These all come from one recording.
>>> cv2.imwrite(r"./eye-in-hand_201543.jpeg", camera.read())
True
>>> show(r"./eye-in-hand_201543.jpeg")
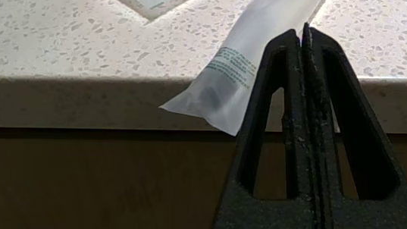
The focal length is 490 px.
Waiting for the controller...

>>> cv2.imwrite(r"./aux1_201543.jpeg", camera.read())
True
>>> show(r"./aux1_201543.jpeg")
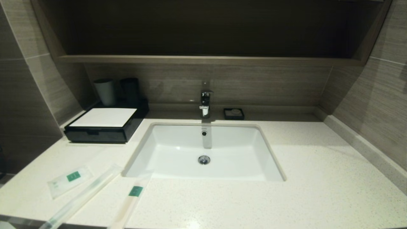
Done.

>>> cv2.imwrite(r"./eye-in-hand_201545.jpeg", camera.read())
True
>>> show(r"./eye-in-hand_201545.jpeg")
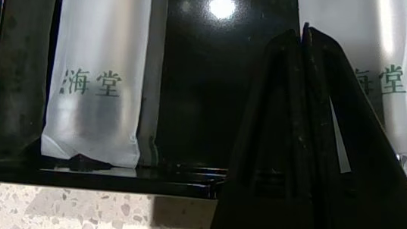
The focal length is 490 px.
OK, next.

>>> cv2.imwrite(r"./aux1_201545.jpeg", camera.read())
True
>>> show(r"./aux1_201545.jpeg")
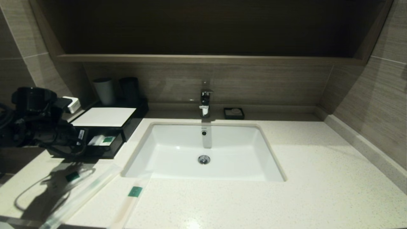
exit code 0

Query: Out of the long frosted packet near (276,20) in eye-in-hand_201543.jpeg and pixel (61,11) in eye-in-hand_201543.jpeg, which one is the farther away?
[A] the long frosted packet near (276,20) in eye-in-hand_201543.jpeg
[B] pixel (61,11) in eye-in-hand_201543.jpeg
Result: [B] pixel (61,11) in eye-in-hand_201543.jpeg
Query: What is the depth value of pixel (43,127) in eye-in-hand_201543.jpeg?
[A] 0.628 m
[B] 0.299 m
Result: [B] 0.299 m
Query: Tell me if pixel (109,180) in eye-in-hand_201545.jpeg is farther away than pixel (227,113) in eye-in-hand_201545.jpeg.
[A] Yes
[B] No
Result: [B] No
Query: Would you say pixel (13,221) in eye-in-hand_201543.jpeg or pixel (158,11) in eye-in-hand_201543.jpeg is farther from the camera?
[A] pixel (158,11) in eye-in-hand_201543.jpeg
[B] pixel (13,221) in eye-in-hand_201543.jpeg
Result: [B] pixel (13,221) in eye-in-hand_201543.jpeg
